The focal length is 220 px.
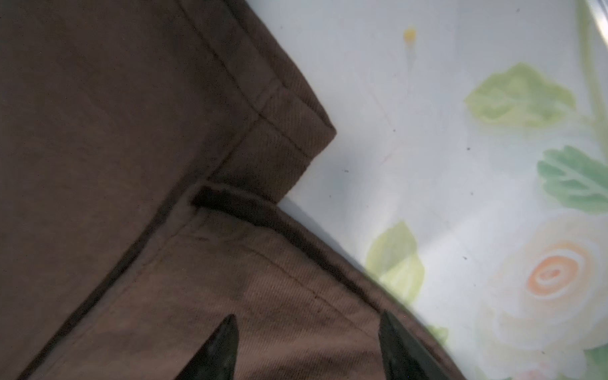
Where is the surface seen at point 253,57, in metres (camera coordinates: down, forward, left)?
(-0.045, 0.083, 0.018)

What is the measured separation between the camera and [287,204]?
10.2 centimetres

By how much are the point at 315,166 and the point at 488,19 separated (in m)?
0.081

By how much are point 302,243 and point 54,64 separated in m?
0.115

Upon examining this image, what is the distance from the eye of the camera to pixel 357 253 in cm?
10.7

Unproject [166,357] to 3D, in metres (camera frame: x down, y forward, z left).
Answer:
(0.081, 0.115, 0.071)

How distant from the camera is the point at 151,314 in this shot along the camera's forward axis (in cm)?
11.0

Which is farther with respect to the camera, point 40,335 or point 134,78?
point 40,335

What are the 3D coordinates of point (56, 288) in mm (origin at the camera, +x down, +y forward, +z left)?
(44, 108, 119)

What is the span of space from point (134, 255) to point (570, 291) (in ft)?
0.698

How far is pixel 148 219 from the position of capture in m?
0.099

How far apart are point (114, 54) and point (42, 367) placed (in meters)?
0.146

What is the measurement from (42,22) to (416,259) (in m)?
0.173

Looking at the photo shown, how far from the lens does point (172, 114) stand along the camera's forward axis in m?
0.088

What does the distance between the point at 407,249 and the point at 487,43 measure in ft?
0.274

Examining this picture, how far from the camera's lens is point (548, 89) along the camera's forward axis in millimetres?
89

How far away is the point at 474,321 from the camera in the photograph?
0.117 meters

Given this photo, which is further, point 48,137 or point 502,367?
point 502,367

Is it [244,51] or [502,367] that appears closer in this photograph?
[244,51]

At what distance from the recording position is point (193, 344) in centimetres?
11.4

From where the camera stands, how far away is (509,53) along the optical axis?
0.086m
